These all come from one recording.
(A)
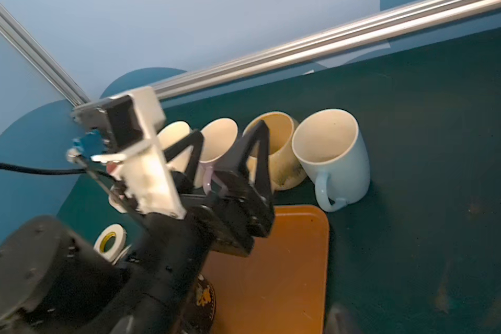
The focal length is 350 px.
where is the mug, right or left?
right
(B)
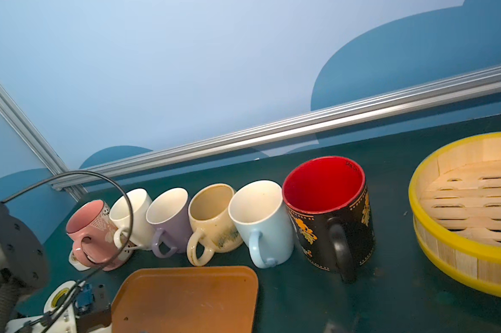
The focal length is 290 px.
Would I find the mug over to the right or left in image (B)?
right
